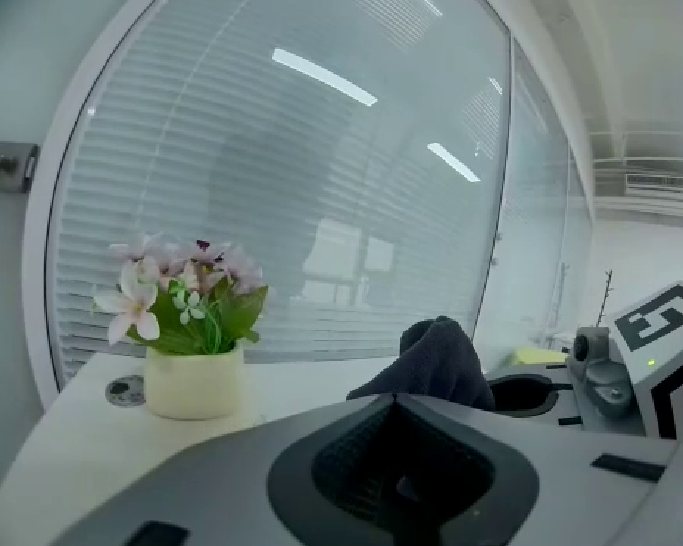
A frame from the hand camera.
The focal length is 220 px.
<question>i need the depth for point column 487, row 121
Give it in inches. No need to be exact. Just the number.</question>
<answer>22</answer>
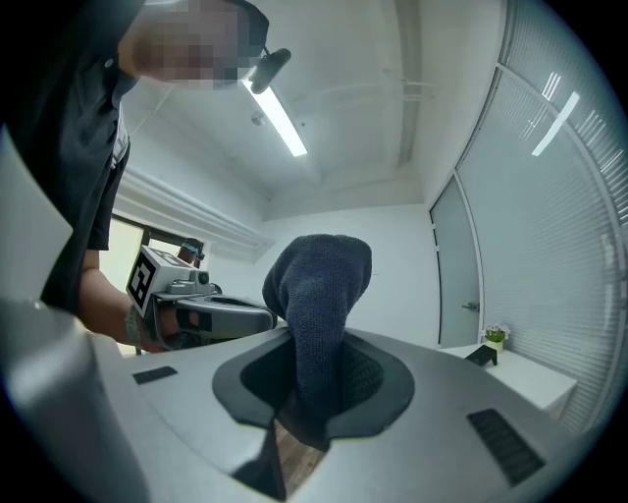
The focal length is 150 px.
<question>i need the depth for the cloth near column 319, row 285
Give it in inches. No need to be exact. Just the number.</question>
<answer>3</answer>
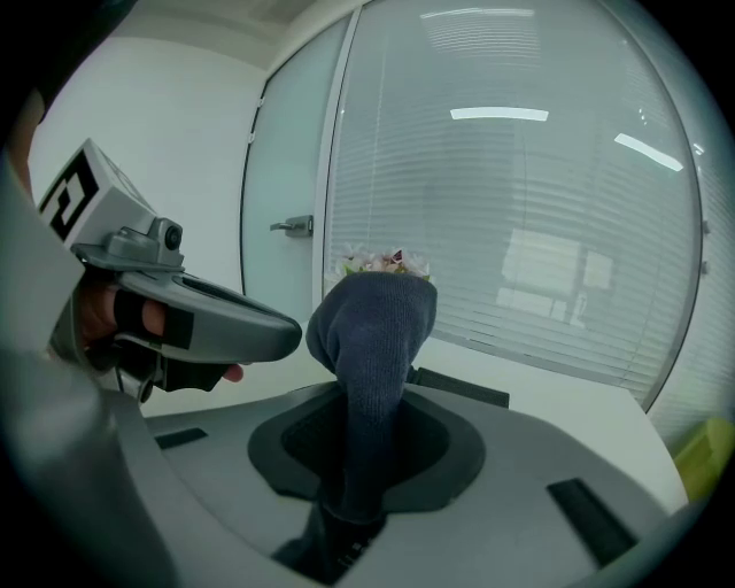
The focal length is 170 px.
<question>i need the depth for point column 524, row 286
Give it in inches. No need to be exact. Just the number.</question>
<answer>11</answer>
